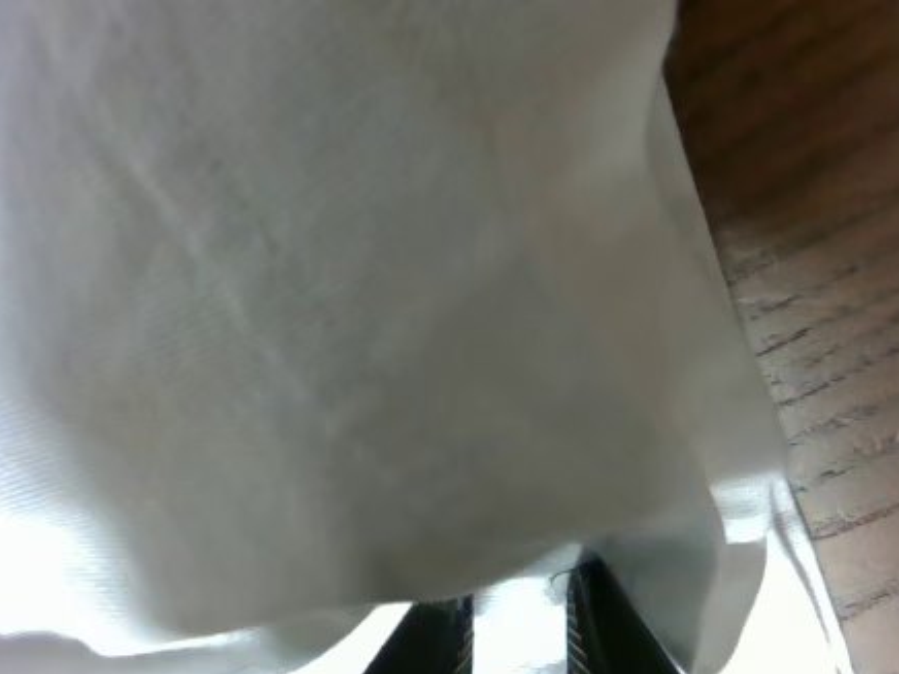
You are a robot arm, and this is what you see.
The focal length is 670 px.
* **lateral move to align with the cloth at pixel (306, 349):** left: 2.4 centimetres
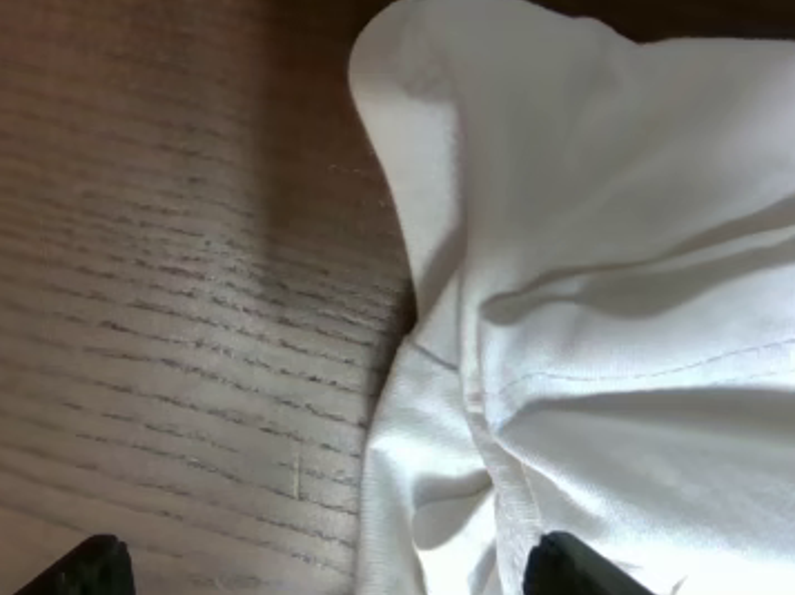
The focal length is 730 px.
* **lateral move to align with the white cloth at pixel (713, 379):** right: 7.2 centimetres
